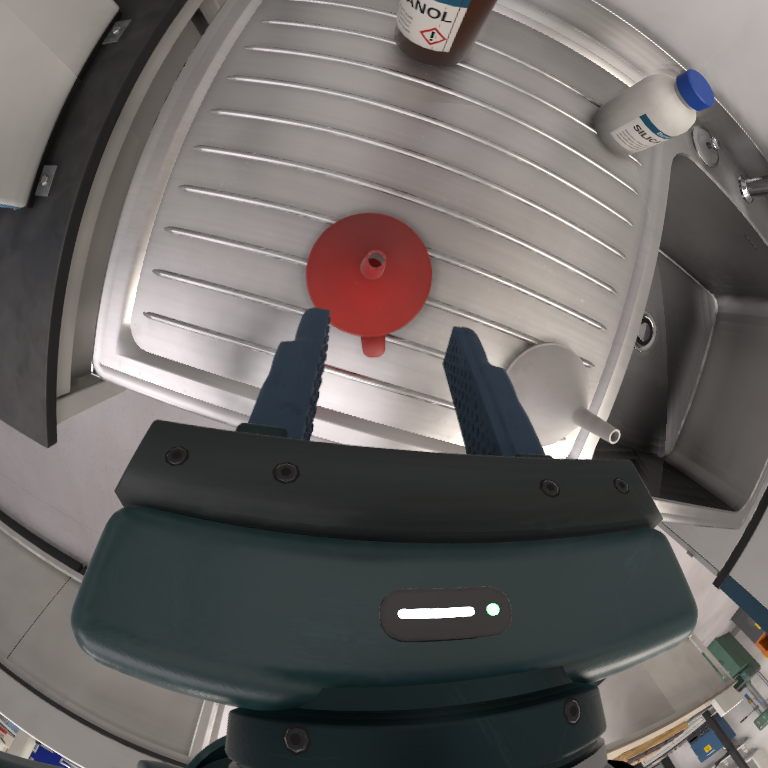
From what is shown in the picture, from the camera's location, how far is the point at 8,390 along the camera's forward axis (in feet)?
0.997

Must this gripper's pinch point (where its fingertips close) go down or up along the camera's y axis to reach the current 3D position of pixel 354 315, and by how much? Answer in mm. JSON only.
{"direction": "up", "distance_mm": 38}

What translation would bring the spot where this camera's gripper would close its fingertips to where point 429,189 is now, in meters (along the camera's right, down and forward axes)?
(0.041, -0.165, 0.156)

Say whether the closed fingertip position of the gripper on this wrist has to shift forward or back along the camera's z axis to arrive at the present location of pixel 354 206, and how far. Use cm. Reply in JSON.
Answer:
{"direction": "forward", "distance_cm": 15.5}

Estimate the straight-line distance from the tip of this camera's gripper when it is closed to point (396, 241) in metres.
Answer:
0.160

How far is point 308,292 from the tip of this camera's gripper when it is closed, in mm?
188

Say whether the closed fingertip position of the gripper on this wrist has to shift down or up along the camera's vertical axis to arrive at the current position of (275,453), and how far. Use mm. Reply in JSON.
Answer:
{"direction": "down", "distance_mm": 32}

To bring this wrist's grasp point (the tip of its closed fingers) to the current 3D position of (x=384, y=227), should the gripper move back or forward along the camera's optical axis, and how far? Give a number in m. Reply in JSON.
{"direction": "forward", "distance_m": 0.134}

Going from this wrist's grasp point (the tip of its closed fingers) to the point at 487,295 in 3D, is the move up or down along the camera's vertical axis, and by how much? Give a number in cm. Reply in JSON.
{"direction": "up", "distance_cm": 6.7}

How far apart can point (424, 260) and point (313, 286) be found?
0.331 ft

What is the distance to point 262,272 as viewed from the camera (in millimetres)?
314

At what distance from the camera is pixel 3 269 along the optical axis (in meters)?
0.267

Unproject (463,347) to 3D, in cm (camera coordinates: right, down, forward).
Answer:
(3.0, -1.4, 13.4)

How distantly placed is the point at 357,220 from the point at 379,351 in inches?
4.80

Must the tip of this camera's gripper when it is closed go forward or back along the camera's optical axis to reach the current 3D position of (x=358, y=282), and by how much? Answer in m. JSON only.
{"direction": "forward", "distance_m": 0.109}

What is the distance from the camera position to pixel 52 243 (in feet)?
0.893

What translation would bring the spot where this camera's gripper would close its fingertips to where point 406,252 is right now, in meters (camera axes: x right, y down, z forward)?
(0.016, -0.088, 0.131)

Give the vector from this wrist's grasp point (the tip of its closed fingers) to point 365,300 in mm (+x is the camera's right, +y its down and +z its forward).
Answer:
(-17, -46, 125)

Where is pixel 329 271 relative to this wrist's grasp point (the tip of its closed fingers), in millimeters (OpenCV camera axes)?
(-46, -72, 130)
